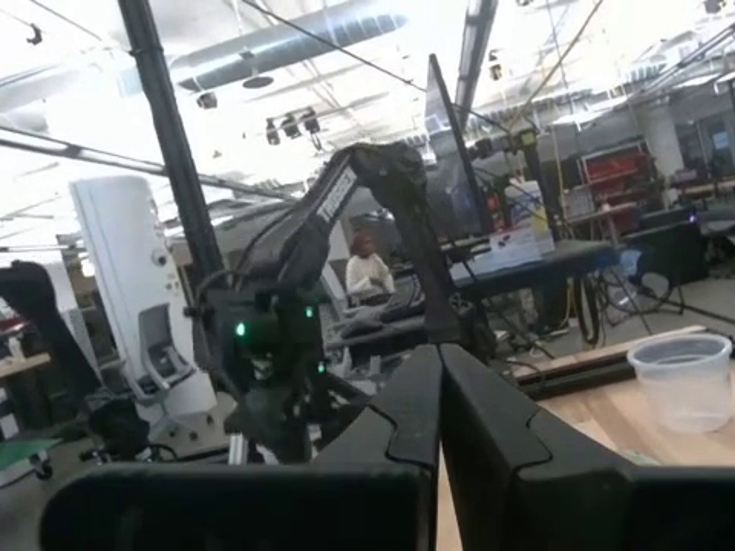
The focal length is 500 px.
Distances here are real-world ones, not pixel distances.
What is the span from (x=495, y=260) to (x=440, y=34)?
3036mm

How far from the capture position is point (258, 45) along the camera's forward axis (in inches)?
135.59

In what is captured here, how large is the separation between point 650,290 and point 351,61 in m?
3.039

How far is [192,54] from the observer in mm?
3489

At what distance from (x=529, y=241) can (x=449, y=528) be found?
0.962 meters

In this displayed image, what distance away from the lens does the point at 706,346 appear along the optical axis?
554mm

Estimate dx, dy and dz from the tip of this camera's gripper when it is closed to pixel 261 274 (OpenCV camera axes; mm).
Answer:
(-124, -20, 411)

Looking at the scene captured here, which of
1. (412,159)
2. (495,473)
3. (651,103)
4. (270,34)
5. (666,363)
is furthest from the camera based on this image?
(651,103)

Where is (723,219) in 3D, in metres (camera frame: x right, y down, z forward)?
(2.860, -0.448, 3.836)

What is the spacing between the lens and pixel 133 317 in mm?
3592

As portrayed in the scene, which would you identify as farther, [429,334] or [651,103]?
[651,103]

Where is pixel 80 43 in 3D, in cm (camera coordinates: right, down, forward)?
(-186.2, -150.8, 330.9)

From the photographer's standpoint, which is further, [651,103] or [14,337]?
[651,103]

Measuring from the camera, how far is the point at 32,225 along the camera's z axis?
420.7 centimetres

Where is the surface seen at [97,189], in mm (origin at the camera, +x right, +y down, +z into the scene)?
(-1909, -612, 3601)

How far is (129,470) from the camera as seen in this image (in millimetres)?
36

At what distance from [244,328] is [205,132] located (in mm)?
4381

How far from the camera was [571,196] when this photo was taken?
14.133 ft

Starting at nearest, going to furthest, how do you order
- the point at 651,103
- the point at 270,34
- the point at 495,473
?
the point at 495,473
the point at 270,34
the point at 651,103

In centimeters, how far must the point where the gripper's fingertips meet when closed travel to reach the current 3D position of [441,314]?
63.6

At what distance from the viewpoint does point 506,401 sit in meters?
0.076

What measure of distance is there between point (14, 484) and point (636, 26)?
6.137 m

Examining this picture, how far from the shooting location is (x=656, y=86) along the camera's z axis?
4.104m

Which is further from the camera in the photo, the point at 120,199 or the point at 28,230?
the point at 28,230

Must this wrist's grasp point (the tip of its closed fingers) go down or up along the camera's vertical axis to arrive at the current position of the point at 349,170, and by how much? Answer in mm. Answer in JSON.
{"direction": "up", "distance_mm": 153}

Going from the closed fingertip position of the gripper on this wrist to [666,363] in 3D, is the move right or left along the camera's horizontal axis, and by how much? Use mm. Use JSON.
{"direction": "right", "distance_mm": 317}

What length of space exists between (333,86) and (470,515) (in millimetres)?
4808
